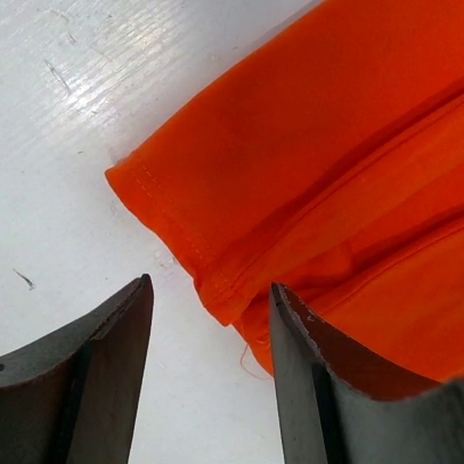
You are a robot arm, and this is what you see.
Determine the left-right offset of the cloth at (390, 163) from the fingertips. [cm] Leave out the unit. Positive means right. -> 8.0
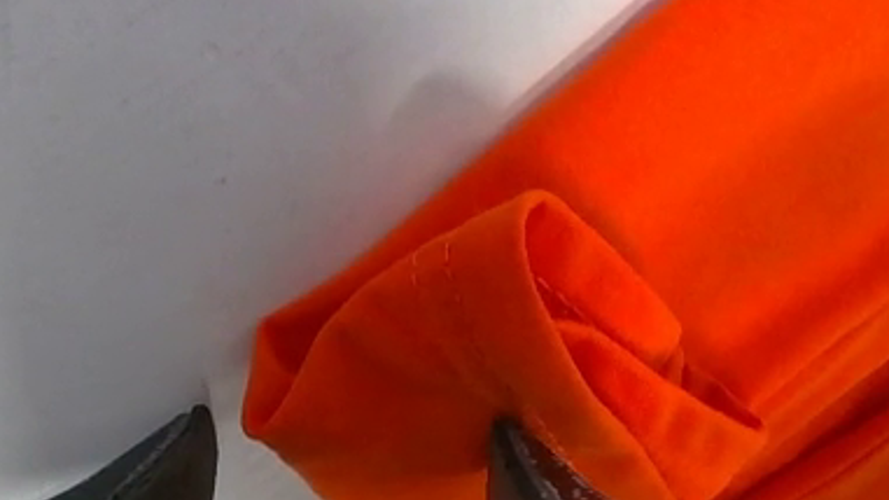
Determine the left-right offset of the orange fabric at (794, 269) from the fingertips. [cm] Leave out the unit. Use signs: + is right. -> 8.5
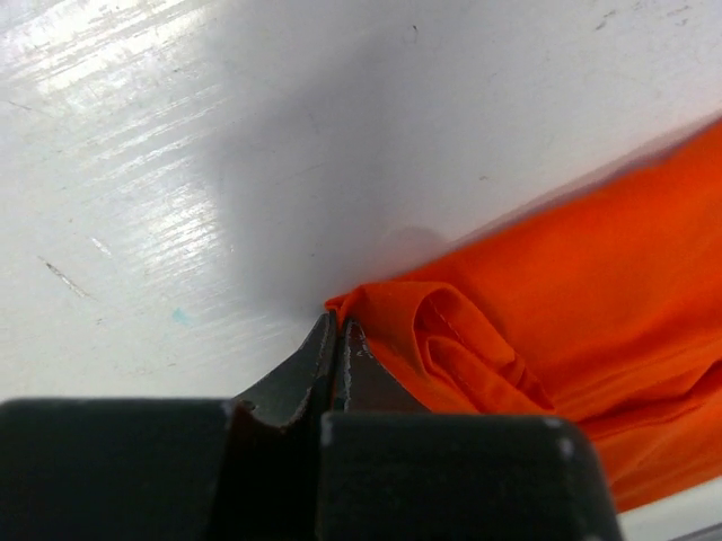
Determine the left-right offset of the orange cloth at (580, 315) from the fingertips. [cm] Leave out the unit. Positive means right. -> 8.7
